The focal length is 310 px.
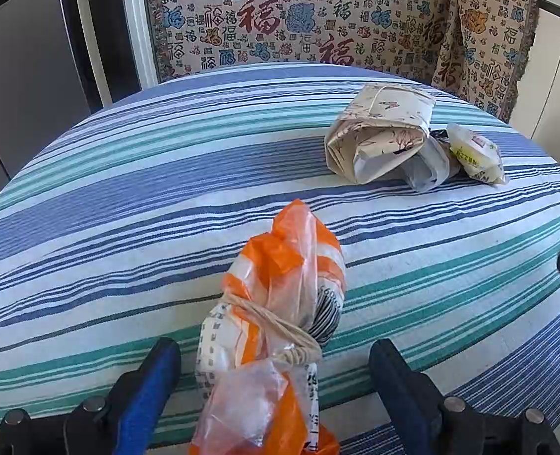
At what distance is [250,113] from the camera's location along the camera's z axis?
0.873 ft

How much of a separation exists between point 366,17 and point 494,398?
0.987 m

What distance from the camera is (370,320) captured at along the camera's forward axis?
12.7 cm

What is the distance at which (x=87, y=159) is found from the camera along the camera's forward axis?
0.223 metres

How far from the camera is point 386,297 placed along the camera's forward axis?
0.135 meters

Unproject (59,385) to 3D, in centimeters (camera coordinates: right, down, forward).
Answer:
(-10.2, 7.0, 9.9)

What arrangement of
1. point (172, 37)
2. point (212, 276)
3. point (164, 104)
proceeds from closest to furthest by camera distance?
1. point (212, 276)
2. point (164, 104)
3. point (172, 37)

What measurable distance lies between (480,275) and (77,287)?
22.5 cm

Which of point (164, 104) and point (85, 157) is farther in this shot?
point (164, 104)

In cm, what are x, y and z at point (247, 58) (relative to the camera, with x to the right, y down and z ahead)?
(-9.2, -49.6, 79.1)

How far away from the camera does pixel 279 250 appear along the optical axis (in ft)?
0.368

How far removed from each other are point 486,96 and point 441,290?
0.968m

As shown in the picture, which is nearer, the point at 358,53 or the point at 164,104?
the point at 164,104

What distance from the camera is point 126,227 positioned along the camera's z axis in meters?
0.167

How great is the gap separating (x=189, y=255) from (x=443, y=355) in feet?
0.438

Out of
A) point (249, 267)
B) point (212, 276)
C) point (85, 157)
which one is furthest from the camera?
point (85, 157)

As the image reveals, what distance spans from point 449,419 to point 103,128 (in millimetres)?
341

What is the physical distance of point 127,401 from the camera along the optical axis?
6.8 centimetres

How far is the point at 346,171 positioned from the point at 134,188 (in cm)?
14.3

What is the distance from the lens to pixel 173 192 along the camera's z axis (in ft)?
0.616

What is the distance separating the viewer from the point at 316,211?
173mm

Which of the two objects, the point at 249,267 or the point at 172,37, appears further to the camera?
the point at 172,37

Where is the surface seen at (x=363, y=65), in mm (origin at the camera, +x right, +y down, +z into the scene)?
(273, -535, 874)
